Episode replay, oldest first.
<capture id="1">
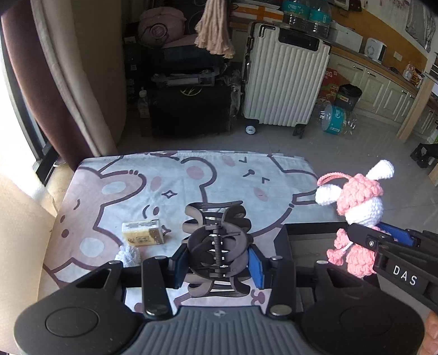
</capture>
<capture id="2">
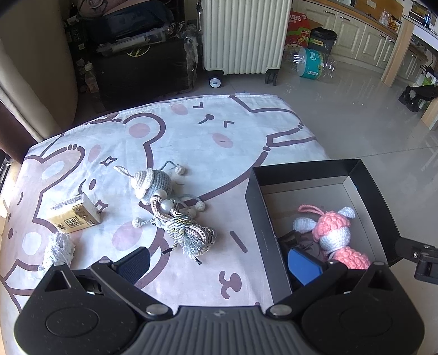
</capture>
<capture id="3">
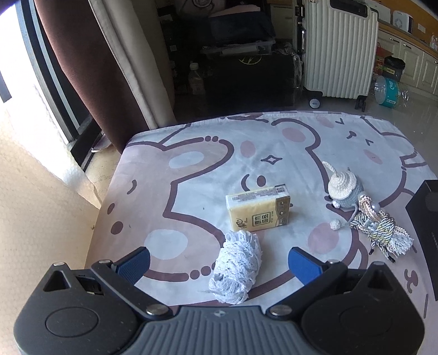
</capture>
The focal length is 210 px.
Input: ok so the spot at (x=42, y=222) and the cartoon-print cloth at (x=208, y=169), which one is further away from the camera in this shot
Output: I think the cartoon-print cloth at (x=208, y=169).
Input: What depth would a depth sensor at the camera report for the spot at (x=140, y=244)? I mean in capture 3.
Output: It's about 269 mm away.
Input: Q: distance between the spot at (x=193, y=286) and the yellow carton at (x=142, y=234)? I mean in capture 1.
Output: It's about 254 mm.
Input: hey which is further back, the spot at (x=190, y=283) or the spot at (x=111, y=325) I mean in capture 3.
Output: the spot at (x=190, y=283)
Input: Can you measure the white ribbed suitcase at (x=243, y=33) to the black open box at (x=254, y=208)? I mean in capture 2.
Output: It comes to 738 mm.
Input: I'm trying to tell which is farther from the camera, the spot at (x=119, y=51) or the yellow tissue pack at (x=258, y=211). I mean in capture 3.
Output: I think the spot at (x=119, y=51).
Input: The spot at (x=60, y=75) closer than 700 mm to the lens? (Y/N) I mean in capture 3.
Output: Y
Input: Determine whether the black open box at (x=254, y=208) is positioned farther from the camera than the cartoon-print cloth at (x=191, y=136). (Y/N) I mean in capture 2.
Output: N
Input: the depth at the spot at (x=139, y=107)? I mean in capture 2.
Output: The spot at (x=139, y=107) sits about 441 mm away.
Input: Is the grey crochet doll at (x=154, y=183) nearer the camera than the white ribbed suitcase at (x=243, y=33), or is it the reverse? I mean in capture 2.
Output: The grey crochet doll is nearer.
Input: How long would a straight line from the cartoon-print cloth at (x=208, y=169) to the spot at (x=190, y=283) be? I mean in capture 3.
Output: That's roughly 190 mm.
